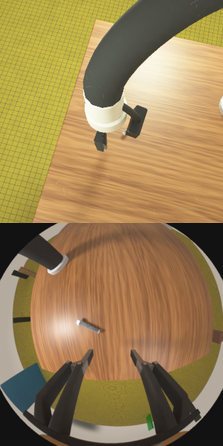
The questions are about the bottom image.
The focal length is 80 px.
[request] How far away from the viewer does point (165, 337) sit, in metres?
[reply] 0.167
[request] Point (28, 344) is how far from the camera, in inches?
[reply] 48.6
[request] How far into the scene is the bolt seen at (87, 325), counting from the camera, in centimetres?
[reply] 16.8
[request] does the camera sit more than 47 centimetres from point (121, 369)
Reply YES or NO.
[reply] NO
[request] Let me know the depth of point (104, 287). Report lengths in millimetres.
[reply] 161
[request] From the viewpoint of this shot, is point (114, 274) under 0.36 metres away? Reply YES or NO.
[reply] YES
